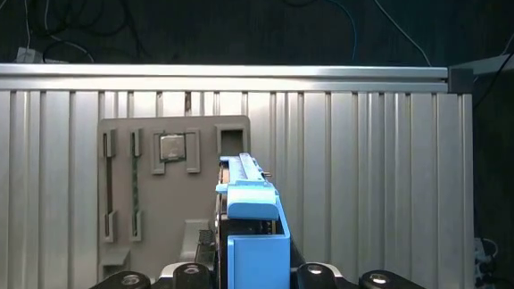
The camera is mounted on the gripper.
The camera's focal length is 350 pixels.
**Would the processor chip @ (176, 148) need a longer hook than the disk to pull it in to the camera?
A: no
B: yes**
B: yes

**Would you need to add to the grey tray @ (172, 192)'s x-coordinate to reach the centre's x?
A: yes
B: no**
A: yes

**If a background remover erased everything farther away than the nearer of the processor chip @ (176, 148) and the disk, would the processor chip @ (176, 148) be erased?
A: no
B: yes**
B: yes

